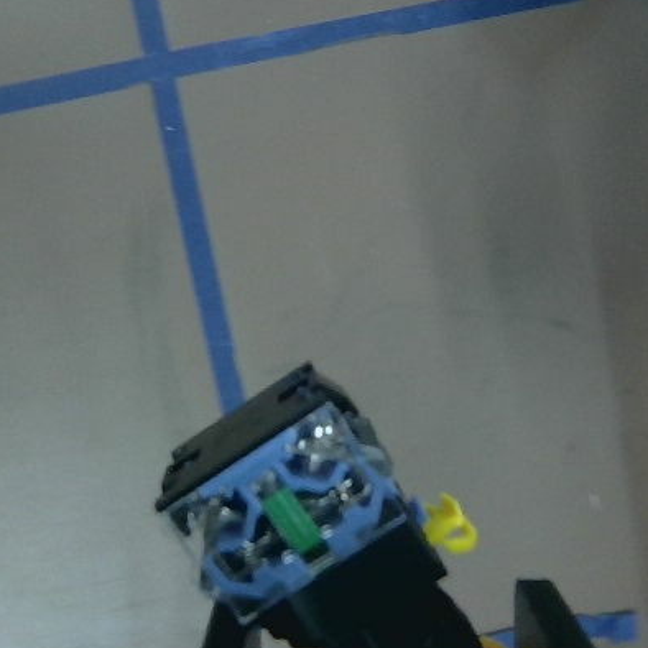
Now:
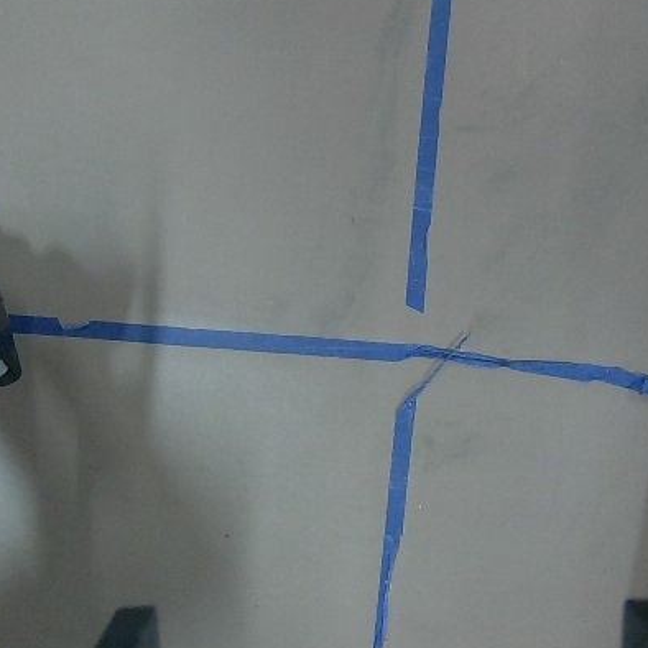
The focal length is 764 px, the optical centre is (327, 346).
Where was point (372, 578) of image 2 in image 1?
out of view
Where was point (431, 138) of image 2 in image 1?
[235, 396]
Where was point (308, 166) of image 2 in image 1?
[81, 481]
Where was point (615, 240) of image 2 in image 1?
[517, 454]
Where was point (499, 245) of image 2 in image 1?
hidden
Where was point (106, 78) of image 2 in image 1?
out of view
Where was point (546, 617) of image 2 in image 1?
out of view
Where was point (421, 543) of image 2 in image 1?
out of view
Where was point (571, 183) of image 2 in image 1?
[436, 398]
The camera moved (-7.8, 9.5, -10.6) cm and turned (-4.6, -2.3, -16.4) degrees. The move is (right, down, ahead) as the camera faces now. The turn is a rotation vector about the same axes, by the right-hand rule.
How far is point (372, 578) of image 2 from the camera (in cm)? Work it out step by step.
Match in image 1: out of view, so can't triangulate
Depth by eye ≈ 42.3 cm
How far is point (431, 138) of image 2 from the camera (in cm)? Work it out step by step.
Match in image 1: (235, 396)
Lens distortion: small
With the camera's turn undone = (235, 396) rotated by (4.6, 2.3, 16.4) degrees = (264, 312)
Shift in y = 312 − 138 = 174 px
Pixels from centre = 312 − 346 = -34 px
Depth = (focal length × move down − pixels from centre × move ahead) ÷ shift = (764 × 9.5 − (-34) × (-10.6)) ÷ 174 = (7258 − 360.4) ÷ 174 = 6897.6 ÷ 174 = 39.6 cm
